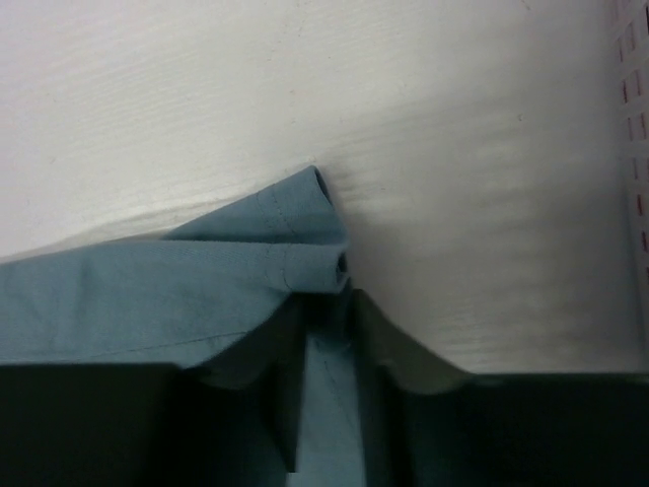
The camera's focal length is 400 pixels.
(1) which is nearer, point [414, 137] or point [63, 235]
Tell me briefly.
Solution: Looks like point [414, 137].
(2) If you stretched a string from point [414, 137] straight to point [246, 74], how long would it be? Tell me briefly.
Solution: Close to 6.5 centimetres.
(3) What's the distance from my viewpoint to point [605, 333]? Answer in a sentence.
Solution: The camera is 14.0 centimetres from point [605, 333].
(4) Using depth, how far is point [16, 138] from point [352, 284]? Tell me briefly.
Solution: Roughly 15.5 centimetres.
